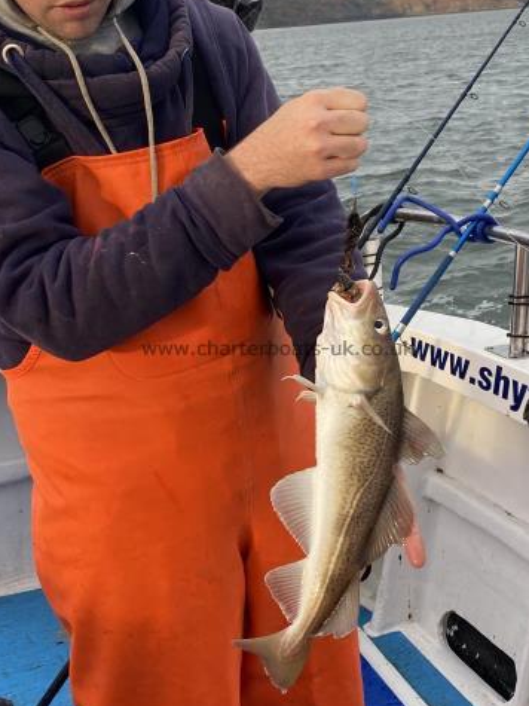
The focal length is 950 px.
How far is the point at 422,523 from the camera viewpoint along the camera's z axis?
404 centimetres

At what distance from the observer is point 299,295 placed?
86.0 inches

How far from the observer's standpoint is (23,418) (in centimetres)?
212

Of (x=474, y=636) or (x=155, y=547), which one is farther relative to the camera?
(x=474, y=636)

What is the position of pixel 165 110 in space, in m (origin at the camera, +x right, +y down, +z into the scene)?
(-0.21, -0.52, 2.05)

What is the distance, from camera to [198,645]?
6.87 ft

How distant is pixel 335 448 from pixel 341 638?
2.32 ft

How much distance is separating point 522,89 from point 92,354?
46.5ft

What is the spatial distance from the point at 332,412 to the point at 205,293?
0.39 meters

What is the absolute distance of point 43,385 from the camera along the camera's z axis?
203cm

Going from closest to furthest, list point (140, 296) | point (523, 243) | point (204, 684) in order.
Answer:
point (140, 296)
point (204, 684)
point (523, 243)

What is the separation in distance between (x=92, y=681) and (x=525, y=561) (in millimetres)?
1933

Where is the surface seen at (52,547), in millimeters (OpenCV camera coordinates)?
(-475, 437, 2147)

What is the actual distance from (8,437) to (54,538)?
2.51 metres

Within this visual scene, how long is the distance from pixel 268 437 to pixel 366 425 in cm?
34

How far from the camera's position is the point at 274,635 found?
79.1 inches

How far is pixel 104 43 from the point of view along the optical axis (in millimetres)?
2008

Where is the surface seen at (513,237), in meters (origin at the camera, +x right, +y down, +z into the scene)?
(0.82, -0.38, 3.14)

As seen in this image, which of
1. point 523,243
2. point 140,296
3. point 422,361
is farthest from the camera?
point 422,361

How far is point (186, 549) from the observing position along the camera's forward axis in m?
2.06

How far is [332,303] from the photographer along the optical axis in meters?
1.78

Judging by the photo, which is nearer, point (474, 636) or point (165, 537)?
point (165, 537)
